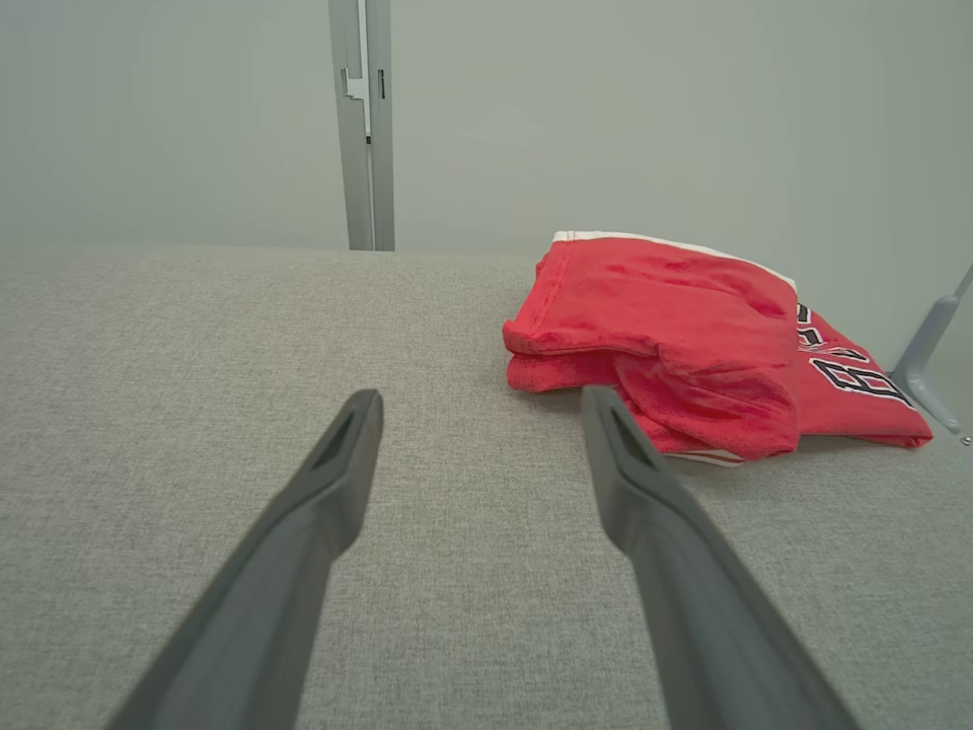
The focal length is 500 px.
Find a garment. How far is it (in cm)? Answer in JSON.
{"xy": [659, 317], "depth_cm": 25.0}
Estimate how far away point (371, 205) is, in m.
0.71
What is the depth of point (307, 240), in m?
0.73
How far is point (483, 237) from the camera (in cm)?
74.1
